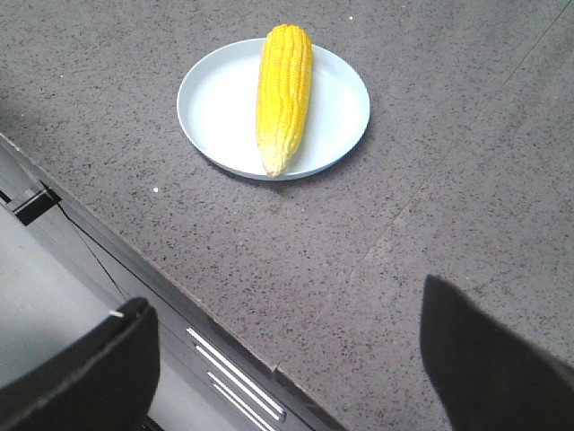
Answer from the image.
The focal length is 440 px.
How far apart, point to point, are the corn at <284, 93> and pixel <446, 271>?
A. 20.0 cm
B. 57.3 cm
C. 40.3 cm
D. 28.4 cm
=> A
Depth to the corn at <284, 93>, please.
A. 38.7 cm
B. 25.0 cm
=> A
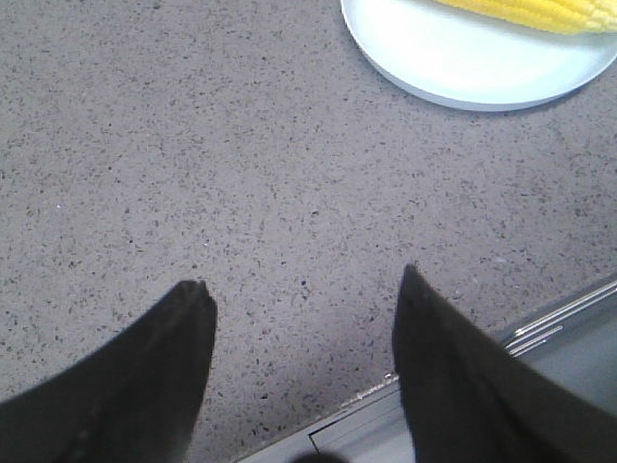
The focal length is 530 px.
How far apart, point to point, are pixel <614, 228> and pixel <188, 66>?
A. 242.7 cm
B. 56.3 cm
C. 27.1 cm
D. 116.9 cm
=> C
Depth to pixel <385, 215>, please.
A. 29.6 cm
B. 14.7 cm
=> A
